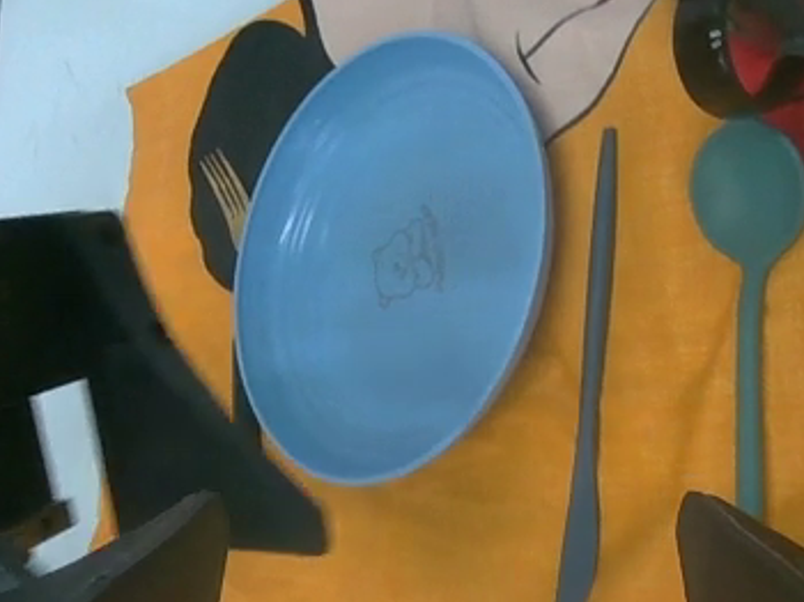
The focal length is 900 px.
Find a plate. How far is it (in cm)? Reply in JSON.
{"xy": [396, 242], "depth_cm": 41.1}
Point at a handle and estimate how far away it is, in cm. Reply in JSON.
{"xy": [704, 12], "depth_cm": 23.4}
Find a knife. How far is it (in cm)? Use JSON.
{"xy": [580, 534], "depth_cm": 32.9}
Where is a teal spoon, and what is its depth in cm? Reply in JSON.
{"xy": [750, 178], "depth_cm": 28.0}
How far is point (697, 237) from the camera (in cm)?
30.5
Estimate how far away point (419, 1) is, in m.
0.42
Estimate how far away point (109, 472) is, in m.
0.27
